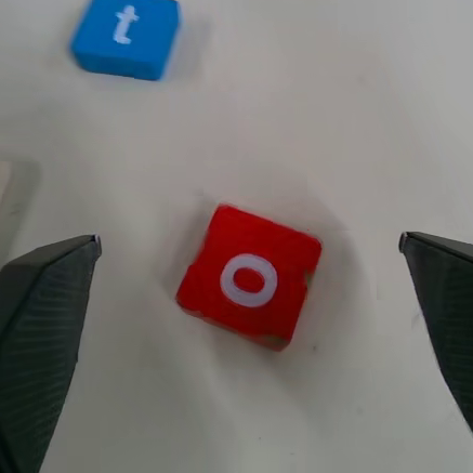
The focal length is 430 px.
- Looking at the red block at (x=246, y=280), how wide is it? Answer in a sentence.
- To fit around the red block at (x=246, y=280), the fingers should spread 3.3 centimetres.
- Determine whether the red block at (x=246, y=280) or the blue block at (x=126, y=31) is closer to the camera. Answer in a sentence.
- Between the red block at (x=246, y=280) and the blue block at (x=126, y=31), the one closer to the camera is the red block.
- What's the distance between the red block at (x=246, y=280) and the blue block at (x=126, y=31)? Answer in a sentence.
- Going straight from the red block at (x=246, y=280) to the blue block at (x=126, y=31) covers 10.6 centimetres.
